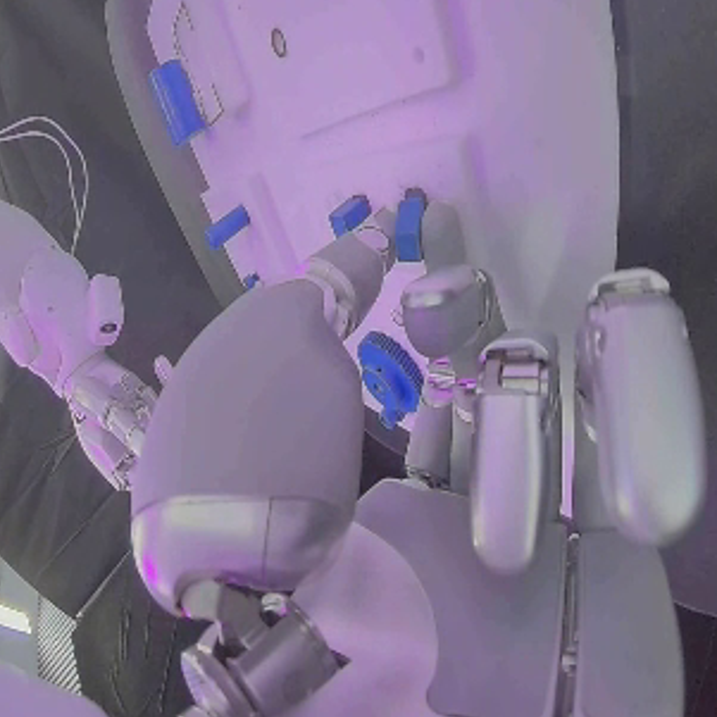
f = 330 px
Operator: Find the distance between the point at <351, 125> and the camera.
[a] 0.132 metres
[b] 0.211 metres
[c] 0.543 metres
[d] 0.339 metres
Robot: [a]
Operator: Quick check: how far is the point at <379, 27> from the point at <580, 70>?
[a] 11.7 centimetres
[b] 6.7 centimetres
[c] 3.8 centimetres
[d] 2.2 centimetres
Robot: [b]
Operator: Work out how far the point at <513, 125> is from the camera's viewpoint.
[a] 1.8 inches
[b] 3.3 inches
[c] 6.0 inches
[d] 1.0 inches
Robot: [b]
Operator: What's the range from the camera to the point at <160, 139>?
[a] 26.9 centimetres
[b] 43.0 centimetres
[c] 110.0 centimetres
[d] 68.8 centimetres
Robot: [b]
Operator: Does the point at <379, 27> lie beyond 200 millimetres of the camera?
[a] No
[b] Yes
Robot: [a]
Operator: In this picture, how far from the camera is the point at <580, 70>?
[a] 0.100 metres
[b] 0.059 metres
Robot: [b]
